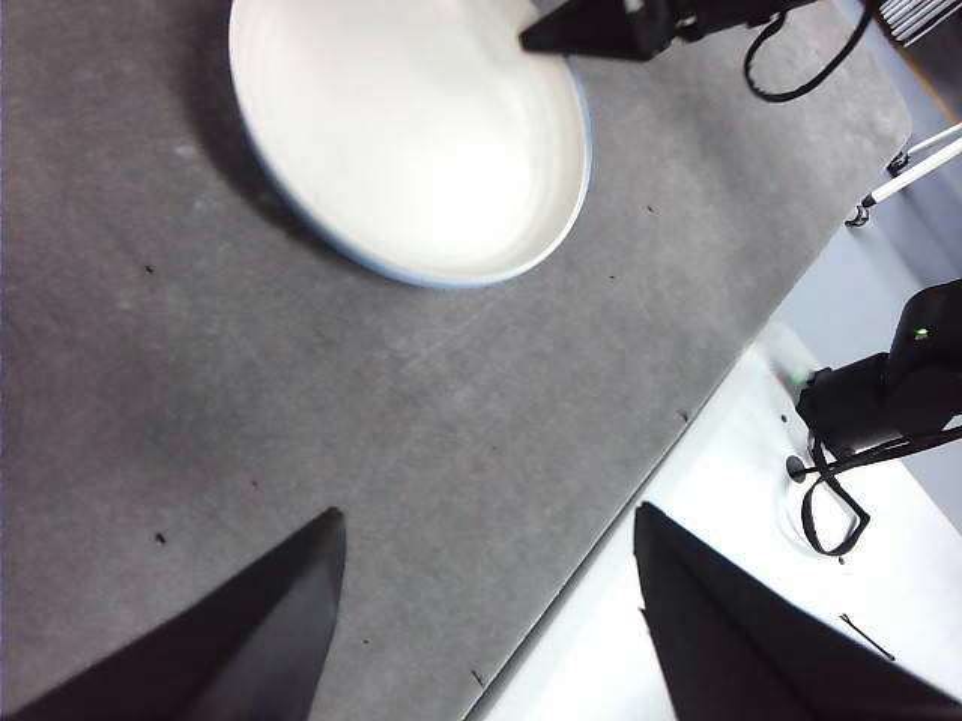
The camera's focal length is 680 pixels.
Operator: How far must you still advance to be level with the white plate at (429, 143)?
Robot: 12.4 inches
Operator: Lateral offset, tool tip to the white plate?
Robot: left 1.5 inches
Operator: For the tool to point directly at the white plate, does it move up or down in the camera picture?
Robot: up
